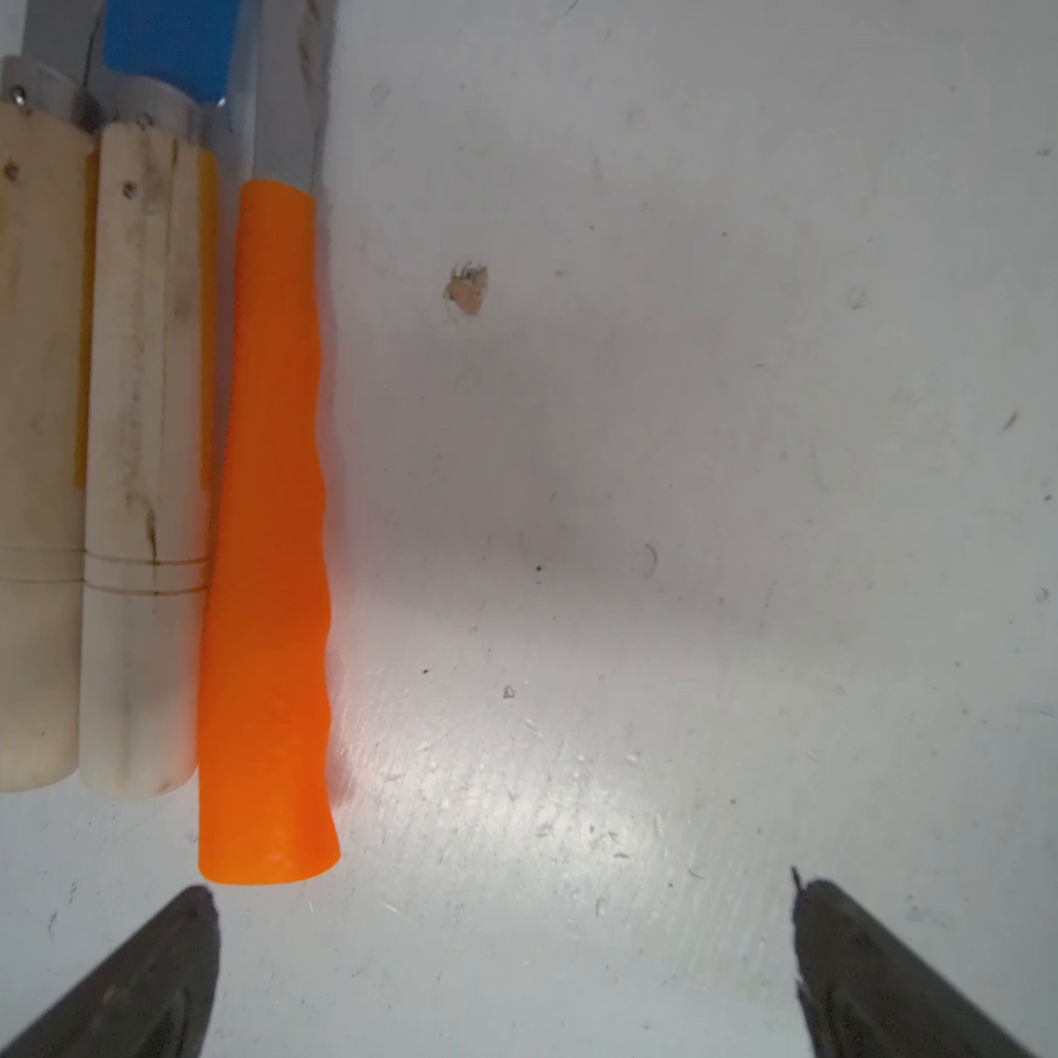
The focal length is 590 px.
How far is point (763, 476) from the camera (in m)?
0.153
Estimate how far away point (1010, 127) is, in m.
0.143
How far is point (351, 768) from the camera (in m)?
0.159
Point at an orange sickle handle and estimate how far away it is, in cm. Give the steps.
Location: (264, 711)
Edge pixels: (259, 181), (270, 882)
Size in the image = √((270 - 259)² + (882 - 181)²) = 701 px
Physical size ≈ 14.9 cm
Depth = focal length × physical size / size in the image = 590 × 14.9 / 701 = 12.5 cm
